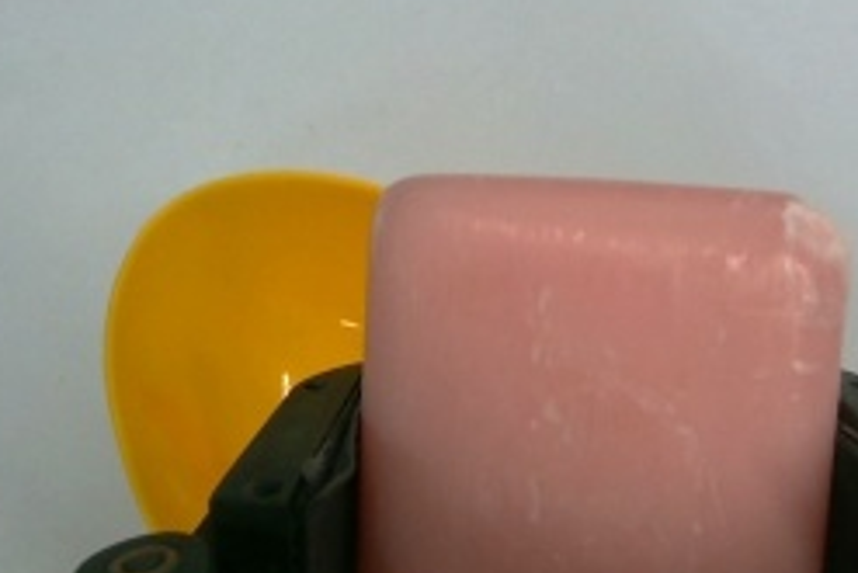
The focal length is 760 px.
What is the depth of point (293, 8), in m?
0.18
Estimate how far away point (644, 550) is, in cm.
6.5
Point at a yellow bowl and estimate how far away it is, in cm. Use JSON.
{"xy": [237, 289], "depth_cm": 12.7}
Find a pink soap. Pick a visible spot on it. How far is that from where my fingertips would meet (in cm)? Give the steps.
Where the fingertips would meet: at (575, 432), depth ≈ 11.2 cm
Pink soap: at (606, 314), depth ≈ 6.4 cm
Ahead = object depth - fingertip depth = 6.4 - 11.2 = -4.8 cm
Right of the fingertips ≈ -0.1 cm
Down from the fingertips ≈ -1.4 cm
Distance = √(ahead² + right² + down²) = √((-4.8)² + (-0.1)² + (-1.4)²) = 5.0 cm
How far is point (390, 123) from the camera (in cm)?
18.1
